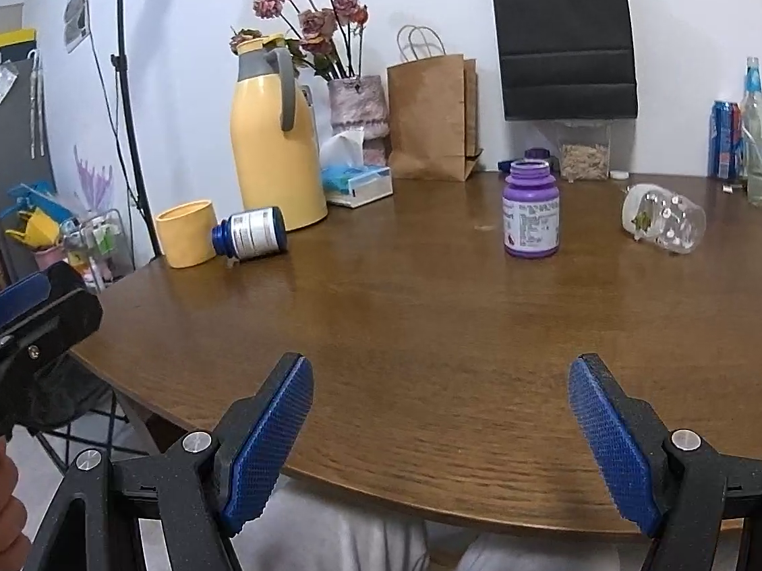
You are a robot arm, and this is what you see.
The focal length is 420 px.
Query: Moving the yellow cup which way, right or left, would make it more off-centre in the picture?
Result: left
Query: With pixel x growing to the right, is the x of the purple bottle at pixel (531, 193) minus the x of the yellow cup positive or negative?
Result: positive
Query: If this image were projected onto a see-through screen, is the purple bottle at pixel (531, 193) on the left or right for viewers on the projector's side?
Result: right
